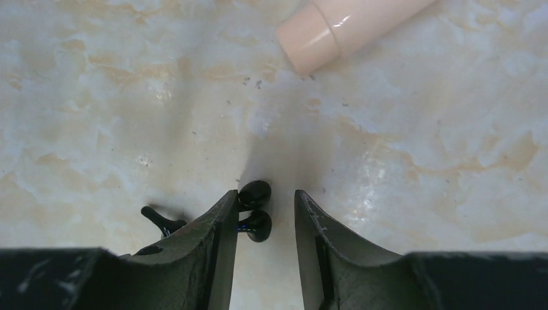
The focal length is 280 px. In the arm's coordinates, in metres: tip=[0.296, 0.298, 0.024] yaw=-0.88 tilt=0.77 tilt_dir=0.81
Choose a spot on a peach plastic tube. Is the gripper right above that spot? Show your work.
Peach plastic tube: at (335, 25)
Where the gripper would land: (267, 194)
Offset right in the picture: about 0.031 m
Offset up in the picture: about 0.078 m
Picture right, in the arm's axes = (cos(yaw), sin(yaw)) = (cos(-0.88), sin(-0.88)) = (0.637, -0.771)
Picture up, in the arm's axes = (-sin(yaw), cos(yaw)) = (0.771, 0.637)
Move = offset right * picture right + offset up * picture up = 0.031 * (0.637, -0.771) + 0.078 * (0.771, 0.637) = (0.080, 0.026) m
Target = tip + move = (0.296, 0.298) + (0.080, 0.026) = (0.376, 0.324) m
Distance to move = sqrt(0.080^2 + 0.026^2) = 0.084 m
Lined up (within 0.02 m)? 0.084 >= 0.02, so no
